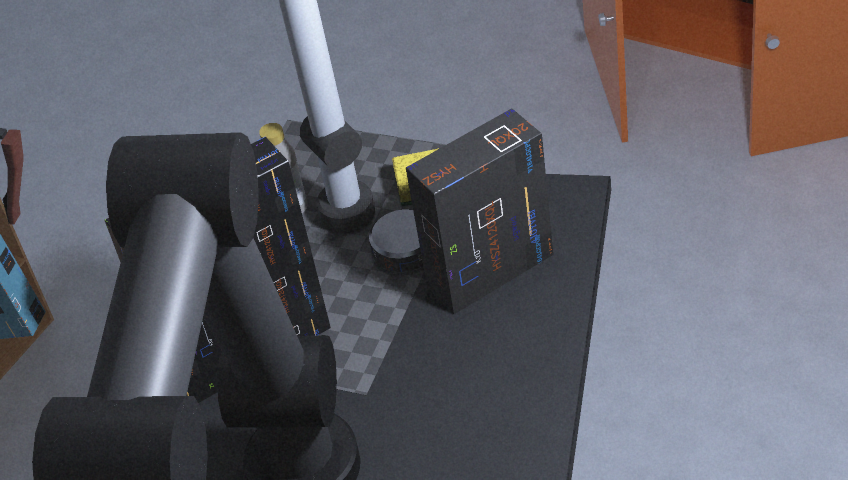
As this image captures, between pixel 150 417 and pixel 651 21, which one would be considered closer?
pixel 150 417

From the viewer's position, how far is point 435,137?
139.40 inches

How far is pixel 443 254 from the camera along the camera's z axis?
188.5 centimetres

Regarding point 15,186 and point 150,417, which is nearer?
point 150,417

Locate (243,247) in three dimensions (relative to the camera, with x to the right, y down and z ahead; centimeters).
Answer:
(-16.3, 0.7, 144.6)

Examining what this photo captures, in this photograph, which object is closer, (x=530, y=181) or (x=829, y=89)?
(x=530, y=181)

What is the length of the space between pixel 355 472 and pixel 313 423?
0.455ft

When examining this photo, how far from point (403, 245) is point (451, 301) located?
10.8cm

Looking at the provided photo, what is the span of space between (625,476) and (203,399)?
3.787 ft

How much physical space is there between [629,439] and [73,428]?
72.20 inches

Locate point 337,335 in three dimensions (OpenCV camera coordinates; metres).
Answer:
(-0.106, 0.117, 1.961)

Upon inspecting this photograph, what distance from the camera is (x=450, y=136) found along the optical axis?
3537mm

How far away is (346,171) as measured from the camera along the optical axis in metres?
2.024

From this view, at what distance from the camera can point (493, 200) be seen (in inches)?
74.01

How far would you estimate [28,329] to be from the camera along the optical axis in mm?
1826

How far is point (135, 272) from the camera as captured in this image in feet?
4.269

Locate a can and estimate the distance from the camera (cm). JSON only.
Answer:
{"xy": [396, 242], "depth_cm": 200.9}

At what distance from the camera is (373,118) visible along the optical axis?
361.0cm
